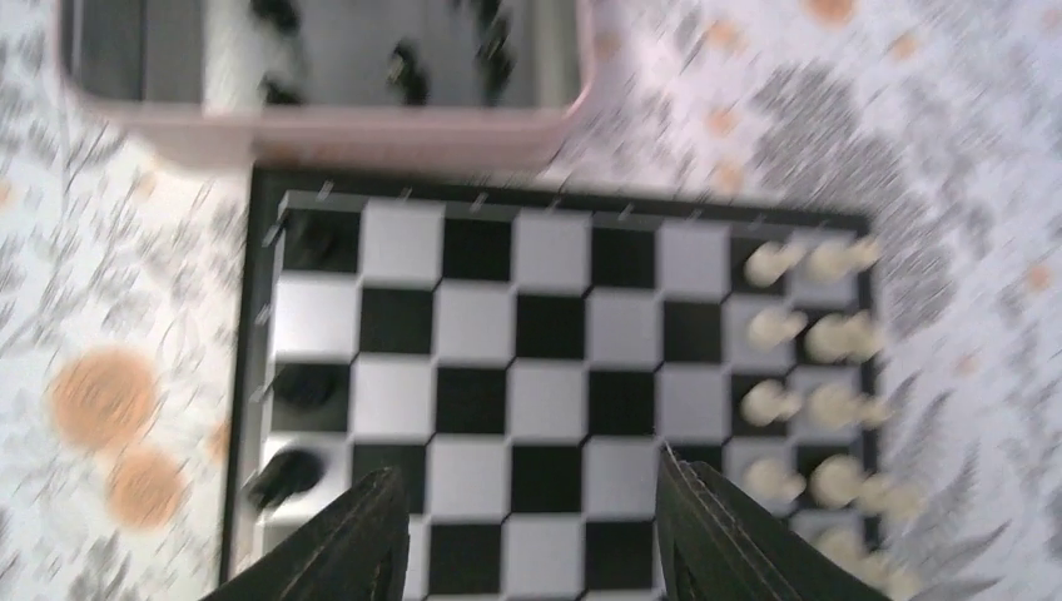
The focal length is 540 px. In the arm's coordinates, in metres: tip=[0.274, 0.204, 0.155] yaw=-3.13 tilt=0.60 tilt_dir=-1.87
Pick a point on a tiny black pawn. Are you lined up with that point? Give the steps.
Tiny black pawn: pixel (293, 472)
Going straight down, the gripper lands at: (486, 427)
Gap right in the image ≈ -0.073 m
Gap up in the image ≈ -0.015 m
Image right, in the arm's axes = (cos(yaw), sin(yaw)) = (cos(-3.13), sin(-3.13)) = (-1.000, -0.012)
Image up, in the arm's axes = (-sin(yaw), cos(yaw)) = (0.012, -1.000)
Move = gap right × image right + gap up × image up = -0.073 × (-1.000, -0.012) + (-0.015) × (0.012, -1.000) = (0.073, 0.016) m
Target = tip + move = (0.274, 0.204) + (0.073, 0.016) = (0.347, 0.220) m
Distance to move = √(0.073² + 0.016²) = 0.075 m
Lined up (within 0.02 m)? 0.075 ≥ 0.02, so no
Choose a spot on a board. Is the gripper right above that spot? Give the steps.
Board: pixel (514, 319)
Going straight down, the gripper lands at: (486, 427)
Gap right in the image ≈ 0.012 m
Gap up in the image ≈ 0.044 m
Image right, in the arm's axes = (cos(yaw), sin(yaw)) = (cos(-3.13), sin(-3.13)) = (-1.000, -0.012)
Image up, in the arm's axes = (-sin(yaw), cos(yaw)) = (0.012, -1.000)
Move = gap right × image right + gap up × image up = 0.012 × (-1.000, -0.012) + 0.044 × (0.012, -1.000) = (-0.011, -0.044) m
Target = tip + move = (0.274, 0.204) + (-0.011, -0.044) = (0.263, 0.160) m
Distance to move = √((-0.011)² + (-0.044)²) = 0.045 m
Lined up (within 0.02 m)? 0.045 ≥ 0.02, so no
